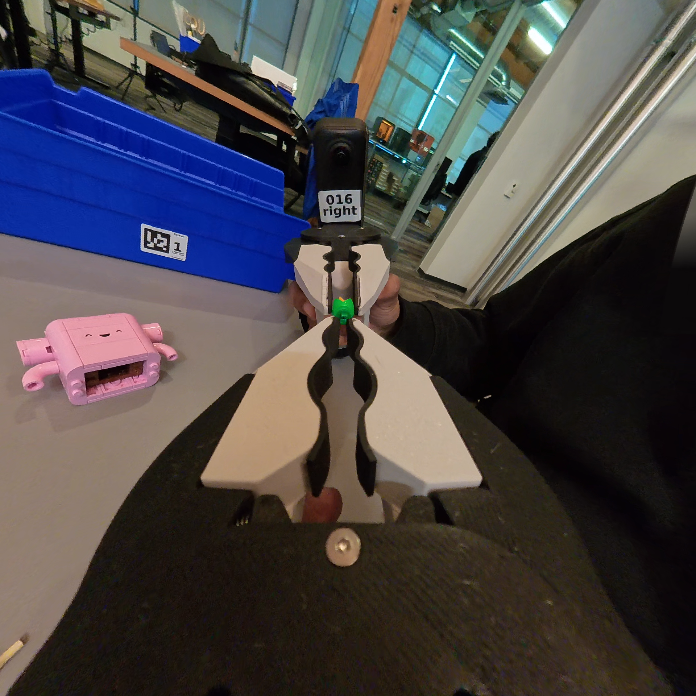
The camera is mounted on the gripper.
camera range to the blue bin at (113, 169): 0.243 meters.
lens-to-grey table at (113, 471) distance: 0.165 meters.
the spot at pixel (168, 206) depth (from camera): 0.275 meters.
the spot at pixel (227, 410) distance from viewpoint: 0.082 meters.
